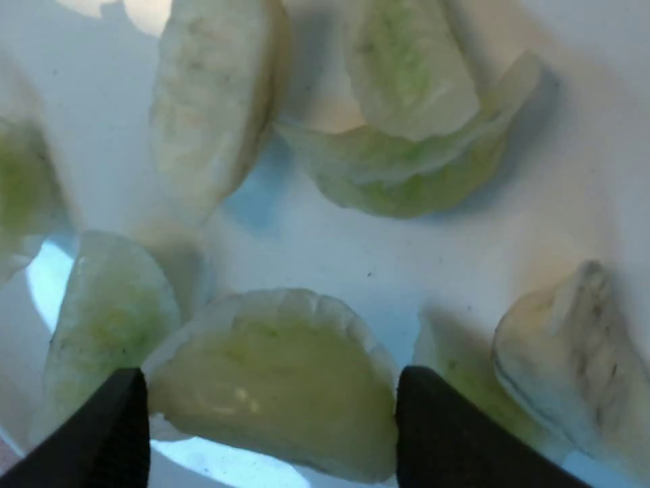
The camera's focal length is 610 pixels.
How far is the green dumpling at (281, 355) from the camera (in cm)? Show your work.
Real size ≈ 3.3 cm
Edge pixels: (261, 453), (296, 289)
Size in pixels = √((296 - 261)² + (453 - 289)²) = 168 px
Depth = focal length · real size / size in pixels = 610 · 3.3 / 168 = 12.0 cm
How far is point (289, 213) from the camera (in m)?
0.166
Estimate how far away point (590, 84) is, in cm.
14.3
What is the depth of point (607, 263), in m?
0.151
